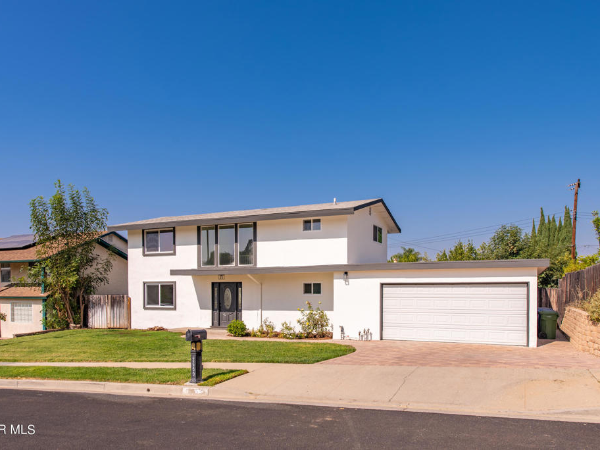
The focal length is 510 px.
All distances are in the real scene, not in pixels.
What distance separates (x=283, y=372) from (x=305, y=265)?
9.64 meters

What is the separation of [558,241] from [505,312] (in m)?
47.0

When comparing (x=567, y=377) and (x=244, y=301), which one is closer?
(x=567, y=377)

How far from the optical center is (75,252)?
2589 cm

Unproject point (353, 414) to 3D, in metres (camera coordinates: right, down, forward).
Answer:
(0.89, 3.16, 8.47)

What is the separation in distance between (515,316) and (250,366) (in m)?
9.02

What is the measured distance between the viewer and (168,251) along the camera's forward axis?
80.0 ft

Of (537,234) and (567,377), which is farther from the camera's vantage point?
(537,234)

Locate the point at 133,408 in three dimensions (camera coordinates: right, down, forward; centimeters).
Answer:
(-298, 328, 910)

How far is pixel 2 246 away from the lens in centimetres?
2925

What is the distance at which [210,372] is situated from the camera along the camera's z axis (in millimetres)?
11627

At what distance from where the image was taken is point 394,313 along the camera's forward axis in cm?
1832

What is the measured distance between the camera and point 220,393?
401 inches

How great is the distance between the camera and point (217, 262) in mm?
23132

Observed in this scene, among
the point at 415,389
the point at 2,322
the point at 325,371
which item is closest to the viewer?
the point at 415,389

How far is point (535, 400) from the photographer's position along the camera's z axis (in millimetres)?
8925

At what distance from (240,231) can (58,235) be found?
9.86 m

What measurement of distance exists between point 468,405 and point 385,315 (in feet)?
31.7

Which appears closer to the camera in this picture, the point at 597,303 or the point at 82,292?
the point at 597,303

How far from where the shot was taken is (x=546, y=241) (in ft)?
191

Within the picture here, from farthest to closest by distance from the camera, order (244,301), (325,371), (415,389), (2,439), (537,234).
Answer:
(537,234)
(244,301)
(325,371)
(415,389)
(2,439)

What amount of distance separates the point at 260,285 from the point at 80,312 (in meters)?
10.1

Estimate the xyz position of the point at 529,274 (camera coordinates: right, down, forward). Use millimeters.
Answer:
(7314, 1583, 16252)
